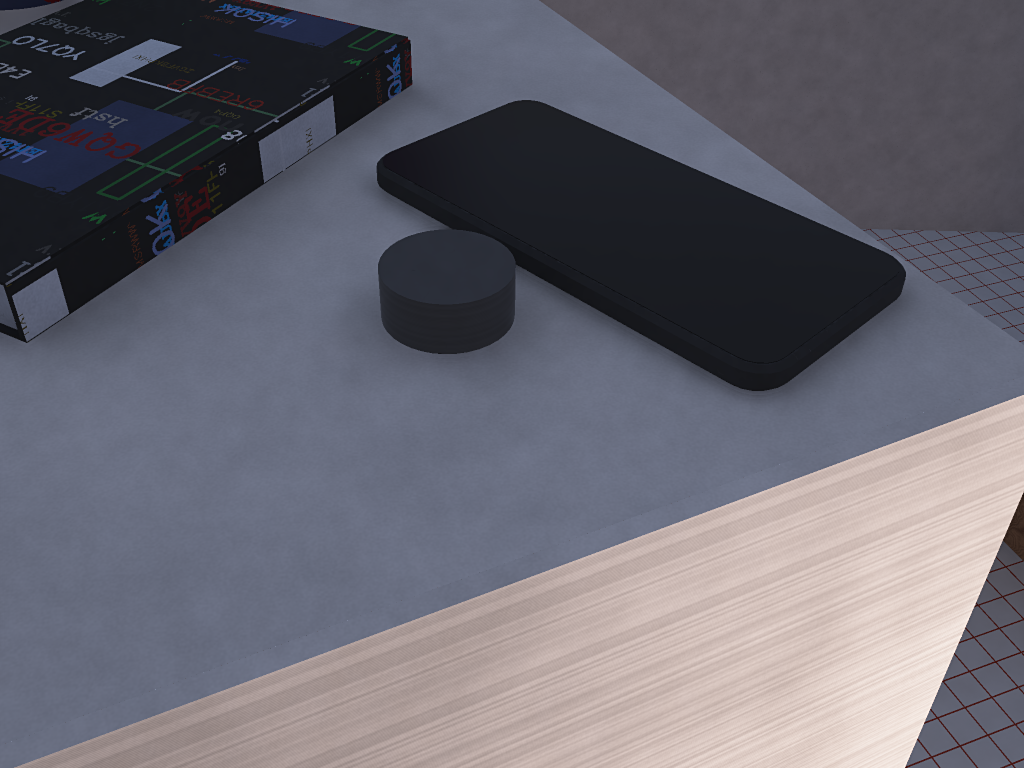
From where the picture was taken, the phone near x=649, y=240 is about 0.303 m away.
The depth at the cap near x=447, y=291 is 0.269 m.
The picture puts the book near x=159, y=130 at a depth of 0.329 m.
The depth of the spot at x=46, y=240 is 0.280 m.
